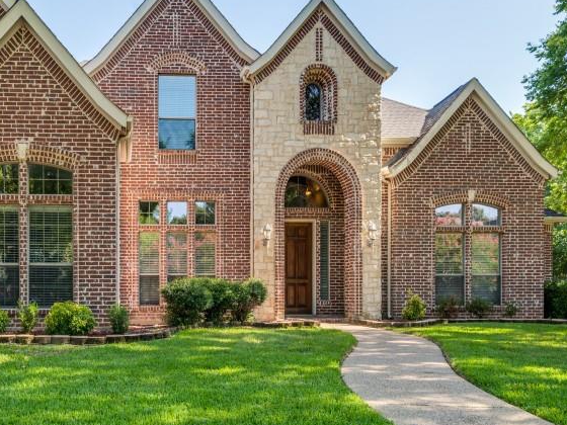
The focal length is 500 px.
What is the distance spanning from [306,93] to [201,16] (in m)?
3.69

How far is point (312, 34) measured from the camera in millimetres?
14483

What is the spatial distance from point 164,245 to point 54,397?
28.4 ft

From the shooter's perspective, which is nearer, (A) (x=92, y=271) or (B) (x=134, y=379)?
(B) (x=134, y=379)

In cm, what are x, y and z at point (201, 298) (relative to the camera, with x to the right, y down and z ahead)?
(-190, 196, 1124)

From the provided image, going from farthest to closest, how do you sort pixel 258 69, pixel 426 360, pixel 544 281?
pixel 544 281 → pixel 258 69 → pixel 426 360

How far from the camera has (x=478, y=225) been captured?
52.0 ft

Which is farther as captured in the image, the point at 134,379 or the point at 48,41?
the point at 48,41

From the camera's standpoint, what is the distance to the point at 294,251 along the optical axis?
52.7ft

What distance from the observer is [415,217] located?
604 inches

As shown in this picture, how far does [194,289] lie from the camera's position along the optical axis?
11.3 metres

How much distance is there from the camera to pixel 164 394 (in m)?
5.14

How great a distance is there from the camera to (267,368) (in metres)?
6.81

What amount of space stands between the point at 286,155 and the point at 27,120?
7.02 metres

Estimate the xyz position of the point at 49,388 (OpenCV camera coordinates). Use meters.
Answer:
(-2.63, 1.98, 5.18)

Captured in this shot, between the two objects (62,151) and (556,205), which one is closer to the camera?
(62,151)

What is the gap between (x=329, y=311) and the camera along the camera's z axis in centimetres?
1535

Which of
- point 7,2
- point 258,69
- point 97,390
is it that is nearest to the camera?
point 97,390

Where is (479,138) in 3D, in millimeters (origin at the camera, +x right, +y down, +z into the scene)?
(5517, -2145, 15984)

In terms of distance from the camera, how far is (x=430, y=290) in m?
15.4

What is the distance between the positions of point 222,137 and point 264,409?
10170 millimetres

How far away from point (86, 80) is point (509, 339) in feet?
33.1

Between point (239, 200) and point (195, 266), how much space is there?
2.19 m
